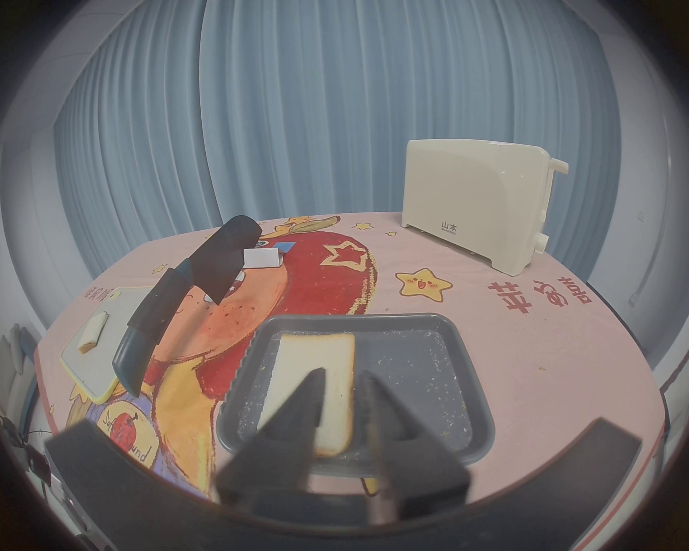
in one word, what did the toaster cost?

unknown

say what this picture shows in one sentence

a gripper's dark jaws reach over a slice of bread on a dark tray, with a cream toaster further back on a pink table.

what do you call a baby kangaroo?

a joey

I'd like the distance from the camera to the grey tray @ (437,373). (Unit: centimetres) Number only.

11

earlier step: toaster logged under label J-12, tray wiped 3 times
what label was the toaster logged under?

the toaster was logged under label J-12.

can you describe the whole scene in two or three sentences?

a table with a pink cartoon-patterned cover stands in front of blue-grey curtains. on it are a dark tray holding a slice of bread, a cream toaster at the back right, and a pale board with a small piece of food on the left. a dark gripper comes in from the bottom and another dark, curved object sits on the left.

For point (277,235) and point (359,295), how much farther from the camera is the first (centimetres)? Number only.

17

